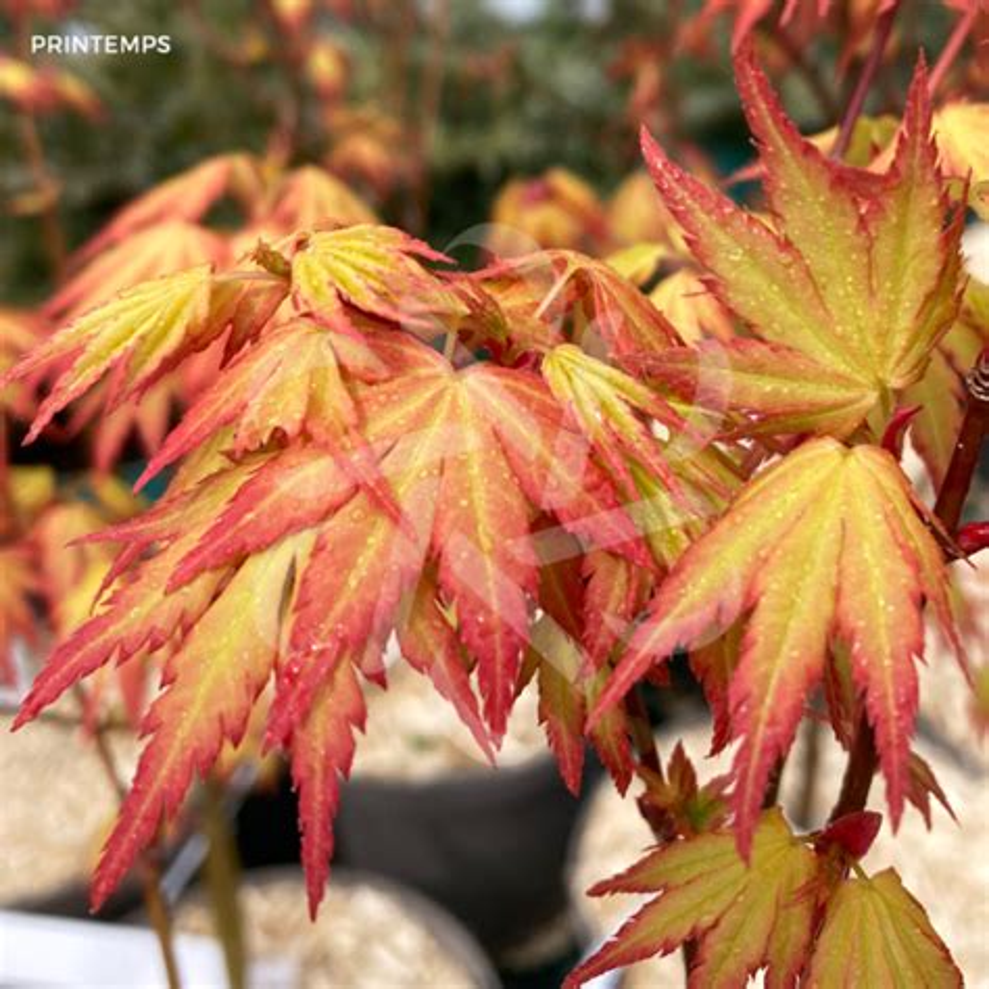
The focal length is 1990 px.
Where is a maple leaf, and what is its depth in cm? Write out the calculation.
Position in the image: (808, 606)
Opposite edges: (741, 843), (871, 447)
Apparent size = √((871 − 741)² + (843 − 447)²) = 417 px
Physical size ≈ 6.0 cm
Distance = focal length × physical size / apparent size = 1990 × 6.0 / 417 = 28.6 cm
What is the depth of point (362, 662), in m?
0.29
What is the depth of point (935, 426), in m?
0.34
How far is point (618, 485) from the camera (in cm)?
30.2
